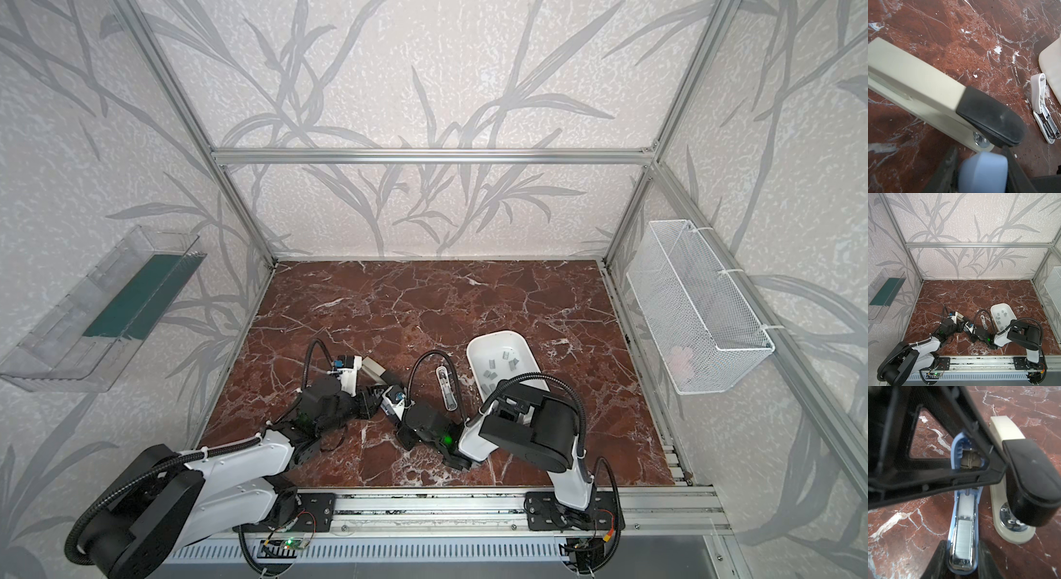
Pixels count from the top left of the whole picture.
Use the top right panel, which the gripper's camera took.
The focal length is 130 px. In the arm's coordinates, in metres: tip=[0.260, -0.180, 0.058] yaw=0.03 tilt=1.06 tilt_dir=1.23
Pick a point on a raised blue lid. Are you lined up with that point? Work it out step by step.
Raised blue lid: pixel (982, 173)
Where the gripper would land if it went straight down: (978, 153)
Offset right in the picture ~ -0.011 m, after correcting for the viewing angle (in raw pixels, the point is right of the landing spot)
Offset up in the picture ~ -0.009 m
Picture right, in the arm's axes = (cos(yaw), sin(yaw)) = (cos(0.03), sin(0.03)) = (1.000, 0.030)
Picture up, in the arm's axes = (-sin(yaw), cos(yaw)) = (-0.030, 1.000)
Move = offset right * picture right + offset up * picture up = -0.011 * (1.000, 0.030) + (-0.009) * (-0.030, 1.000) = (-0.011, -0.009) m
New position = tip + move = (0.260, -0.180) + (-0.011, -0.009) = (0.249, -0.189) m
Distance to move = sqrt((-0.011)**2 + (-0.009)**2) = 0.014 m
Lined up (within 0.02 m)? 0.014 < 0.02, so yes
